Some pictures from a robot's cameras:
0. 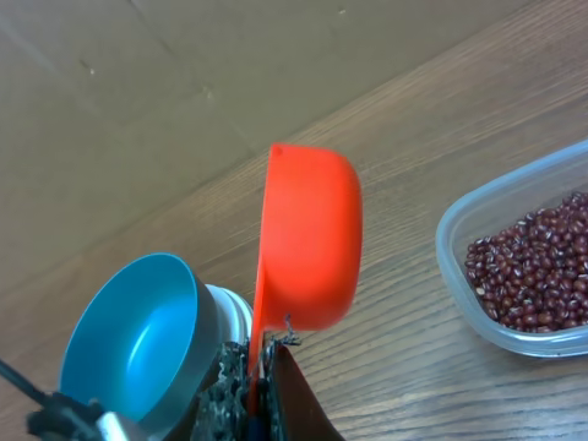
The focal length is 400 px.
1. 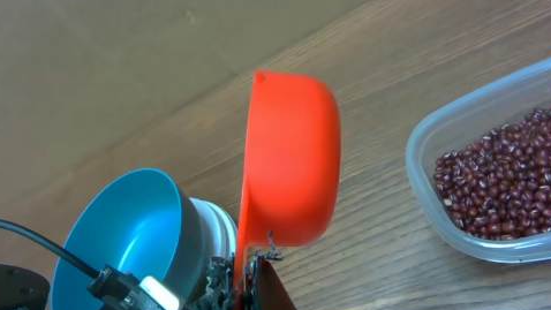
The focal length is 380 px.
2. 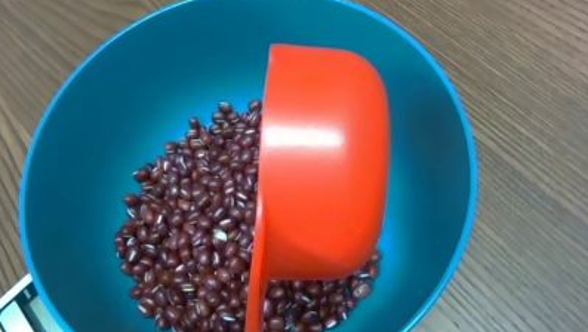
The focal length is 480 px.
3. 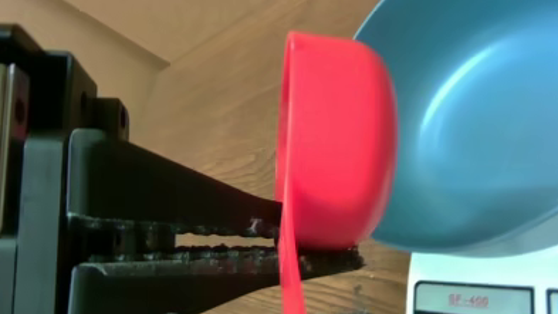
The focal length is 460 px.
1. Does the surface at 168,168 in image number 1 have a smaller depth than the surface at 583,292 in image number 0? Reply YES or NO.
NO
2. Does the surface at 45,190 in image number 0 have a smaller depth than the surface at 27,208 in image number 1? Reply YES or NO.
YES
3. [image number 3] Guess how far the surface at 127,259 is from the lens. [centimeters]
10.5
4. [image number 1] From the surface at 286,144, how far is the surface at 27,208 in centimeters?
78.1
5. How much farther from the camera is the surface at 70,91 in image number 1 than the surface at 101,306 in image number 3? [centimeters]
47.1
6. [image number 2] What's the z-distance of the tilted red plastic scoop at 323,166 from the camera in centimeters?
10.5
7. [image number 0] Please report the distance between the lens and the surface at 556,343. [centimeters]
21.6
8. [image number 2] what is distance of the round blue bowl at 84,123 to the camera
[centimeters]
20.8
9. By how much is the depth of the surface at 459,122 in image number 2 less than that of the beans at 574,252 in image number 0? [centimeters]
8.7
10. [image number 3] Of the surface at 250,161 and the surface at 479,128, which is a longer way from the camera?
surface at 250,161
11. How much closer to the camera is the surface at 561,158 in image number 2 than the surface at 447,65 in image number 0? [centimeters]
20.2
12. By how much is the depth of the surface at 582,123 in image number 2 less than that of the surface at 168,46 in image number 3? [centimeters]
55.7
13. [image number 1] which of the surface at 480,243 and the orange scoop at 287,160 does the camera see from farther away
surface at 480,243
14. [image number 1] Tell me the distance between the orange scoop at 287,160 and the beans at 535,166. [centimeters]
23.5
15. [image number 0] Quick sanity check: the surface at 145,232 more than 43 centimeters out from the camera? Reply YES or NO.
YES
